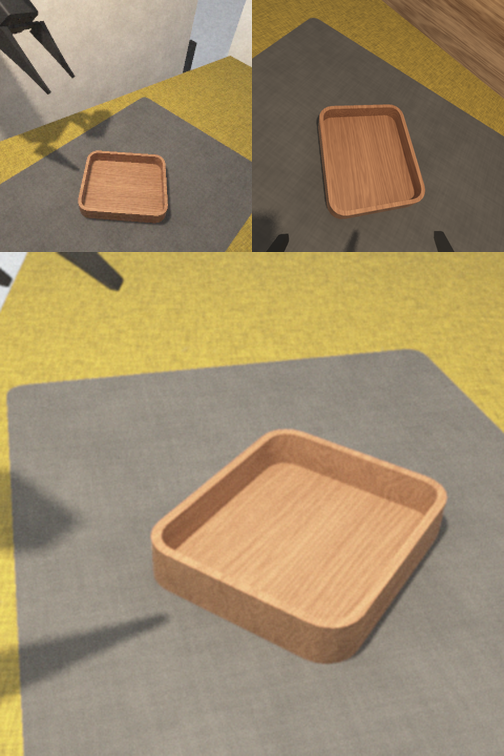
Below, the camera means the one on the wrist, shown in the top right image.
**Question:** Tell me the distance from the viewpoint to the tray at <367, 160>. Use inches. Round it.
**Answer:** The depth is 15 inches.

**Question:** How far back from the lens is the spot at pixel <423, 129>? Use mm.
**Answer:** The spot at pixel <423, 129> sits about 454 millimetres away.

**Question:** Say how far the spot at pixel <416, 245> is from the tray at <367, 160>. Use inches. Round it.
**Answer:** Just about 6 inches.

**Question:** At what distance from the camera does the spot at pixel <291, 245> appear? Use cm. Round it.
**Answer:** 31 centimetres from the camera.

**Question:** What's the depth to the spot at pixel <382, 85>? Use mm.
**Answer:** Looks like 480 millimetres.

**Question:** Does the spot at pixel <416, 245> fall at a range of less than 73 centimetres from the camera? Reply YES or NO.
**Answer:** YES

